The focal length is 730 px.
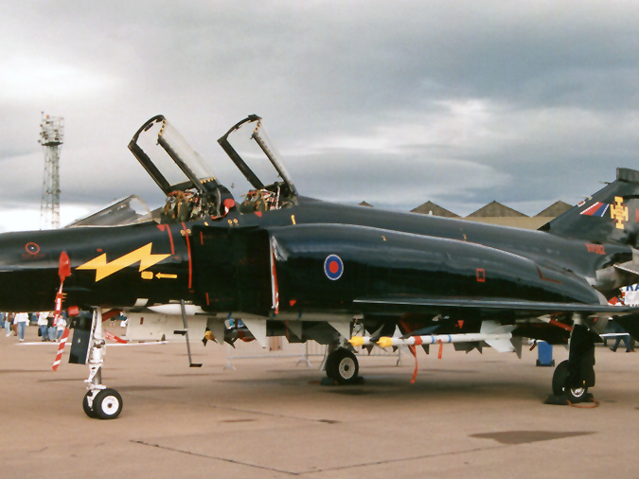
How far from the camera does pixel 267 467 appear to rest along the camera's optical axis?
5673 millimetres

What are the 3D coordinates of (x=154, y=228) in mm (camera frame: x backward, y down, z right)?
(-8884, -127, -1974)

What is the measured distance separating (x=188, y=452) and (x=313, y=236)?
148 inches

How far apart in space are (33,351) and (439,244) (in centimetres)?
1711

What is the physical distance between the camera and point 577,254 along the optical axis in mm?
13297

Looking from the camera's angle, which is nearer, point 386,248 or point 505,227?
point 386,248

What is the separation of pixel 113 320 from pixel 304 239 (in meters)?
2.53

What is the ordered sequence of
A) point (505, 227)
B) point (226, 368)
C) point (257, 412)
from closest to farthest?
1. point (257, 412)
2. point (505, 227)
3. point (226, 368)

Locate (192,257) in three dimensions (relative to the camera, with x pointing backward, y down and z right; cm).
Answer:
(-901, 23, -155)

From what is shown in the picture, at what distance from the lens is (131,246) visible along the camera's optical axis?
28.1 ft

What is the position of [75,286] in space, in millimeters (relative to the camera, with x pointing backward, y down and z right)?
(-8222, 524, -2705)

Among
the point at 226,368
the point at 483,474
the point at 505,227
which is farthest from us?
the point at 226,368

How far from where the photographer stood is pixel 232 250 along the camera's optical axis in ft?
30.3

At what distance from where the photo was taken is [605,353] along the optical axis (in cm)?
2347

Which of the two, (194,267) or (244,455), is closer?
(244,455)

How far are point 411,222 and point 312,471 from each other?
6.78 meters

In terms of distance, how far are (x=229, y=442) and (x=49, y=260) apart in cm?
293

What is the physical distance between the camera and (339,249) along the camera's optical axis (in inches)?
372

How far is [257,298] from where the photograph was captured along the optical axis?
9.29 m

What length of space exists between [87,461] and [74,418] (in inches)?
104

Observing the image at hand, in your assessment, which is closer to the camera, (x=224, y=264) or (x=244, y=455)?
(x=244, y=455)

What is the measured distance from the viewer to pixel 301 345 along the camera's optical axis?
23847 millimetres

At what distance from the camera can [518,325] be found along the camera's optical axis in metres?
10.3
